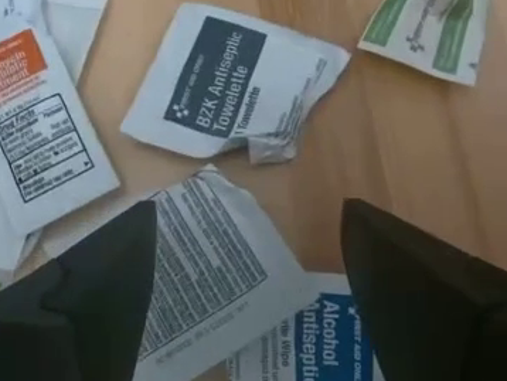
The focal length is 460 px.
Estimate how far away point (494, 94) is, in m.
0.134
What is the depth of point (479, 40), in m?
0.136
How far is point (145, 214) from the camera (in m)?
0.094
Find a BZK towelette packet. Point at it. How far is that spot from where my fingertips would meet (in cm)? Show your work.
Where the fingertips would meet: pixel (254, 217), depth ≈ 10.9 cm
BZK towelette packet: pixel (235, 81), depth ≈ 13.4 cm
Ahead = object depth - fingertip depth = 13.4 - 10.9 = 2.5 cm
Right of the fingertips ≈ -0.3 cm
Down from the fingertips ≈ -3.5 cm
Straight-line distance = sqrt(ahead^2 + right^2 + down^2) = sqrt(2.5^2 + (-0.3)^2 + (-3.5)^2) = 4.3 cm
